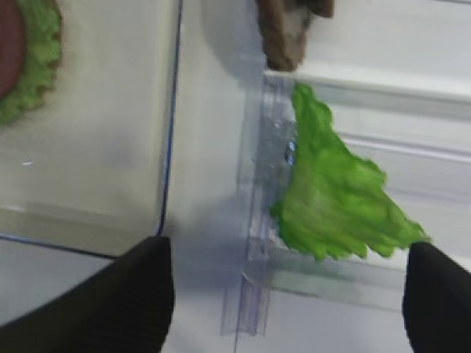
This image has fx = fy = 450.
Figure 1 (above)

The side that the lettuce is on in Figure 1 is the right.
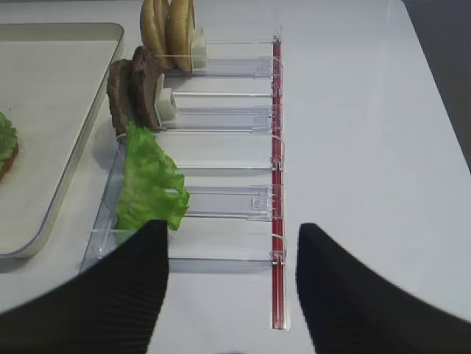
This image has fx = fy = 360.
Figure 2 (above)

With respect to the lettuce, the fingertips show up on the right side of the frame.
